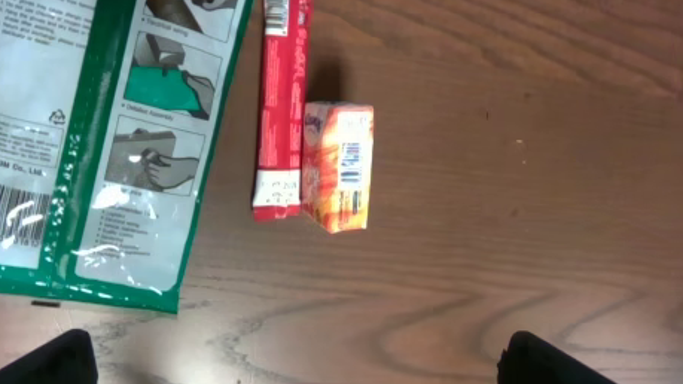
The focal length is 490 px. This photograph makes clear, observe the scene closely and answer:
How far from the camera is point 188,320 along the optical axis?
0.32 meters

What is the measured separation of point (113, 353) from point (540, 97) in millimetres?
362

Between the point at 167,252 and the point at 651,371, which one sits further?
the point at 651,371

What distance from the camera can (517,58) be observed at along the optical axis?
1.226 feet

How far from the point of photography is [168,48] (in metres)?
0.26

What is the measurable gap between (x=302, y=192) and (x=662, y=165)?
0.34m

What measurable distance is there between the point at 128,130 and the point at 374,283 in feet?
0.68

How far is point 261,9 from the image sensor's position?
0.954 ft

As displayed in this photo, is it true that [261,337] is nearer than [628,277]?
Yes

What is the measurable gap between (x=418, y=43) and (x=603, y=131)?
0.626 feet

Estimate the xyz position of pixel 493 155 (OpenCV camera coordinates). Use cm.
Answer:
(11.5, -2.8, 38.4)

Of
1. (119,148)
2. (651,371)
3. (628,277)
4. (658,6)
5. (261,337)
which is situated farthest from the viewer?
(651,371)

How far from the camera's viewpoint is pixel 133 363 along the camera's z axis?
1.015 ft

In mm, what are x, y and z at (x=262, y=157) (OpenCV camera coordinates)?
(-50, -22, 303)

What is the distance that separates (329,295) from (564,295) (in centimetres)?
22.5

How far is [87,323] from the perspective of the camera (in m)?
0.29

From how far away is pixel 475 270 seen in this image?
403 millimetres

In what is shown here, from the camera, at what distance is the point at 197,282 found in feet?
1.03

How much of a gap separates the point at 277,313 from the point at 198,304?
0.187ft

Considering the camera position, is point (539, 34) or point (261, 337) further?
point (539, 34)

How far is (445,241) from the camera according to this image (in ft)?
1.26

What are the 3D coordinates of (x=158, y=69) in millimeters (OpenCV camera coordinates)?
(-103, -69, 262)

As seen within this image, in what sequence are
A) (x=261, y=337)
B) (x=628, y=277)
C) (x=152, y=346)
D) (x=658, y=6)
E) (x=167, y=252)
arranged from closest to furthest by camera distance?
(x=167, y=252), (x=152, y=346), (x=261, y=337), (x=658, y=6), (x=628, y=277)
